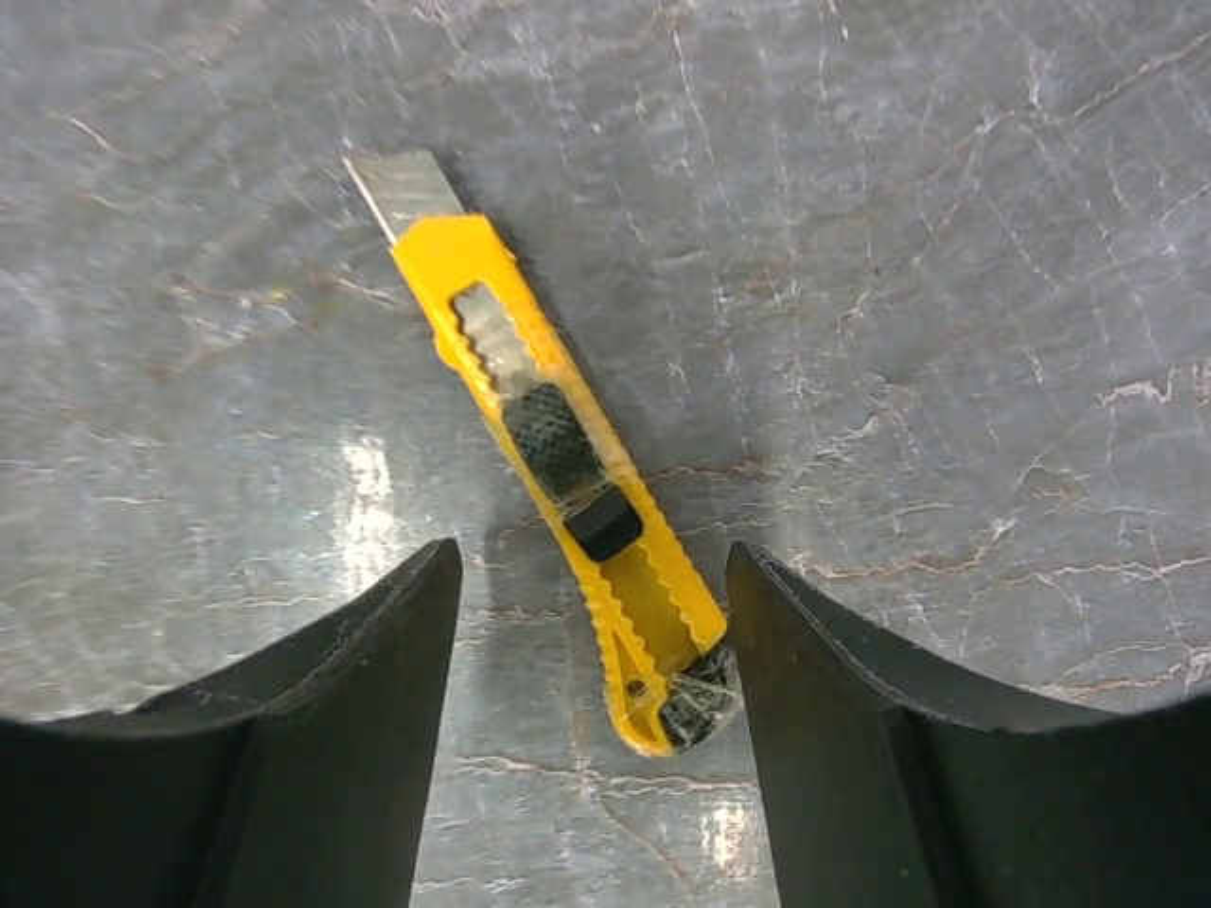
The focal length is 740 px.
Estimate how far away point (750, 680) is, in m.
0.129
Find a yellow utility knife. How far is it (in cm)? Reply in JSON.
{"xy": [657, 619], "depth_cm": 16.1}
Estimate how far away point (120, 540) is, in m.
0.172
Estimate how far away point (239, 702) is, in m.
0.075
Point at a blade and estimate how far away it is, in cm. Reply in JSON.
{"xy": [405, 188], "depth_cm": 16.7}
